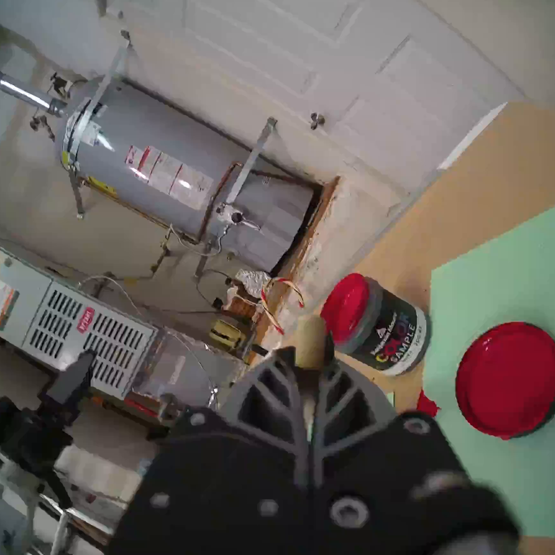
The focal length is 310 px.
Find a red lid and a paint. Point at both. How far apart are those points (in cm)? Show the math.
Red lid: pixel (509, 374), depth: about 18.0 cm
Paint: pixel (378, 328), depth: about 24.8 cm
Offset in the image plane: about 7.1 cm
Depth offset = 24.8 - 18.0 = 6.8 cm
Distance = sqrt(offset in the image plane^2 + depth offset^2) = sqrt(7.1^2 + 6.8^2) = 9.8 cm
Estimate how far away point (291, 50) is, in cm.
114.3
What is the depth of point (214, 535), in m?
0.047
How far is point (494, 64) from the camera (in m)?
0.825
